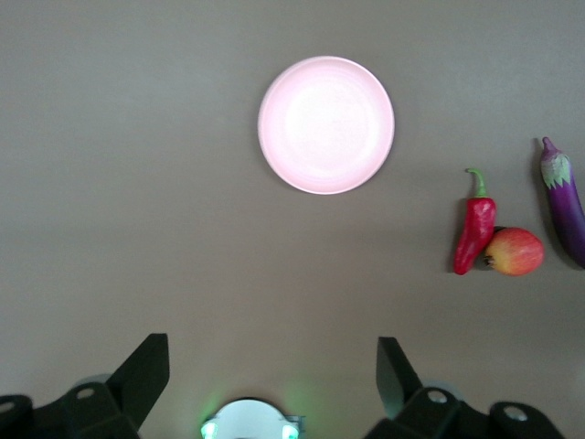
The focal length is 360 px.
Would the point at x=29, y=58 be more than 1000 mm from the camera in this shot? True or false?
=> False
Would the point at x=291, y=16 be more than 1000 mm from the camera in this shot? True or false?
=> False
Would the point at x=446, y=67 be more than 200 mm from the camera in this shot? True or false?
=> True
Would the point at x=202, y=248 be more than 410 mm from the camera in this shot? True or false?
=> True
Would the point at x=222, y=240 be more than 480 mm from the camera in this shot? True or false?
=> True
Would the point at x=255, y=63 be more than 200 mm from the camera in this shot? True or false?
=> True
